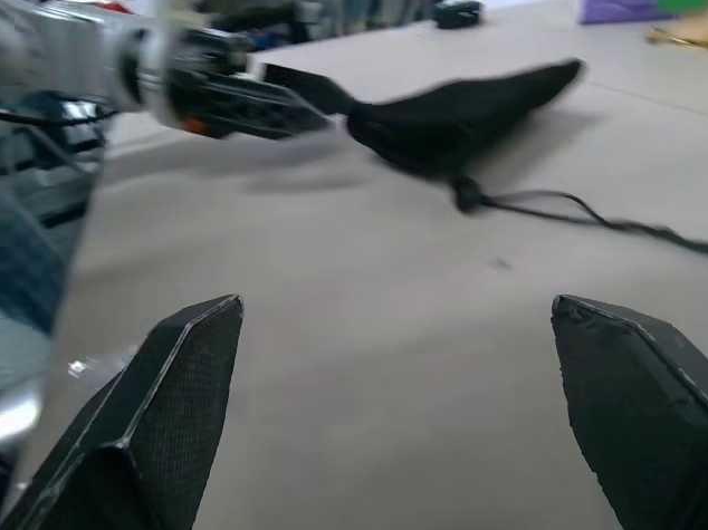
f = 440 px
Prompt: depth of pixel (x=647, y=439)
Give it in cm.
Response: 6.6 cm

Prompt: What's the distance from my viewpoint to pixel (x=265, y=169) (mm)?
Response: 289 mm

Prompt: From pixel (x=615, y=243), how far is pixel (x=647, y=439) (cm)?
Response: 13.1 cm

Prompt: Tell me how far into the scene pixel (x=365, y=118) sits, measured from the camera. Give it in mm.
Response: 267 mm

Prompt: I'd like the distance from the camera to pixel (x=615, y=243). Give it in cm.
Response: 17.6 cm

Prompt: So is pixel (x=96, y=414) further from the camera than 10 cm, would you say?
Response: No

